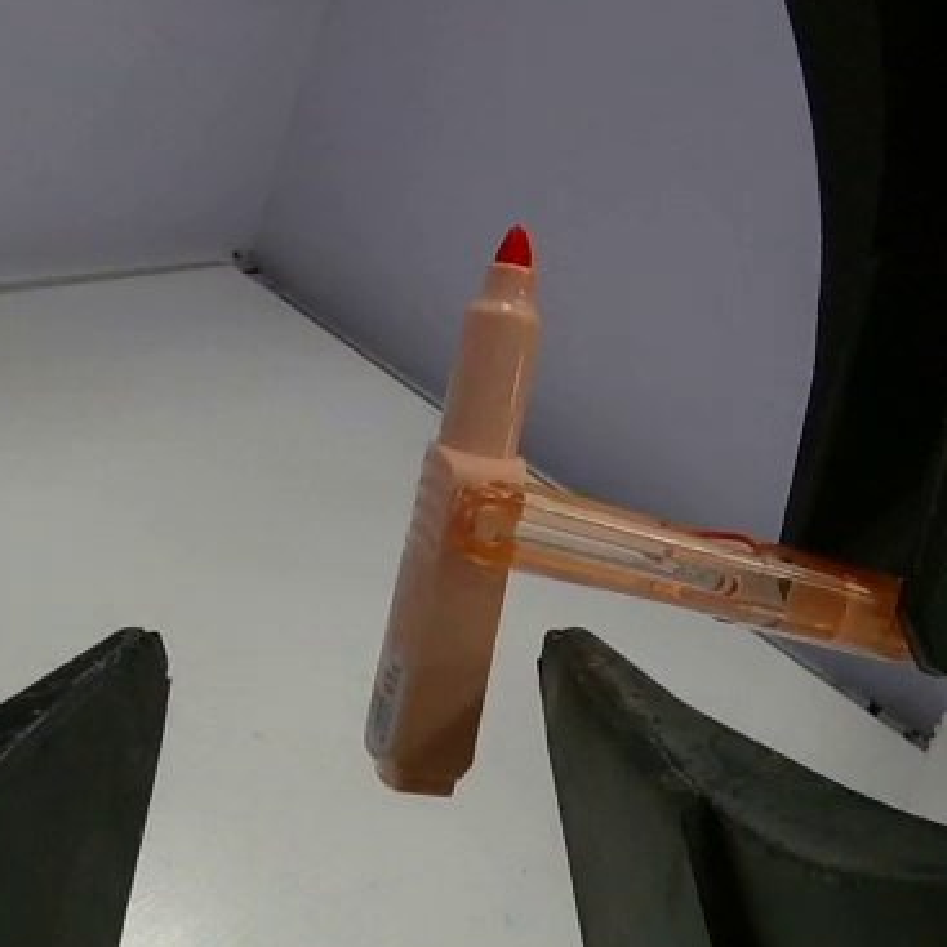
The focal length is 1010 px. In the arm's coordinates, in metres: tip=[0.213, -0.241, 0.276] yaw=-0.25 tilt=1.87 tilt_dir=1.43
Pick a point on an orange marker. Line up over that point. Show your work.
Orange marker: pixel (460, 574)
Going straight down, the gripper lands at: (349, 645)
Gap right in the picture ≈ 0.009 m
Gap up in the picture ≈ -0.008 m (measured in the arm's xy plane; from this camera angle, the point appears above the landing spot)
Picture right, in the arm's axes = (cos(yaw), sin(yaw)) = (cos(-0.25), sin(-0.25)) = (0.969, -0.247)
Picture up, in the arm's axes = (-sin(yaw), cos(yaw)) = (0.247, 0.969)
Move = gap right * picture right + gap up * picture up = 0.009 * (0.969, -0.247) + (-0.008) * (0.247, 0.969) = (0.007, -0.010) m
Goal = tip + move = (0.213, -0.241) + (0.007, -0.010) = (0.220, -0.251) m
Length of the move = sqrt(0.007^2 + (-0.010)^2) = 0.012 m
Already lined up (within 0.02 m)? 0.012 < 0.02, so yes
